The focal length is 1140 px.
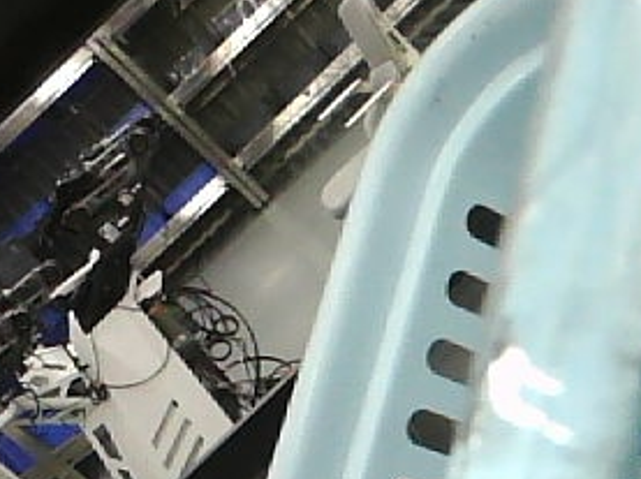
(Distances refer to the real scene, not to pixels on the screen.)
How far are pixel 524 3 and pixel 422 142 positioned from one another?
0.04m

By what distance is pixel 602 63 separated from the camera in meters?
0.09

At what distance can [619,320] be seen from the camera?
84 mm

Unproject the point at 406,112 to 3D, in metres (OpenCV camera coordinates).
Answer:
(0.019, -0.028, 0.257)

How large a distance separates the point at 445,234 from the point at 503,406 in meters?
0.18

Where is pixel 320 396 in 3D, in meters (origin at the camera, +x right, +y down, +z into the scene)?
(0.000, 0.036, 0.259)

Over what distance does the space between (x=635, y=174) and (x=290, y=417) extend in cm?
18.8

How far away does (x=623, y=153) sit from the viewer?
8.7 cm

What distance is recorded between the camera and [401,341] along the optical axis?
0.853 ft

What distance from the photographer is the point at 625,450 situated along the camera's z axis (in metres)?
0.08

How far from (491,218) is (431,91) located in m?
0.04

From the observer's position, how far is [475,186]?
263mm

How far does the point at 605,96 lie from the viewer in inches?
3.51

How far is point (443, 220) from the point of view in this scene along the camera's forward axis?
10.32 inches

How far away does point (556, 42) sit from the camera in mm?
94

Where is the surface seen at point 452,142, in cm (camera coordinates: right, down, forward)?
(3.0, -2.2, 25.9)
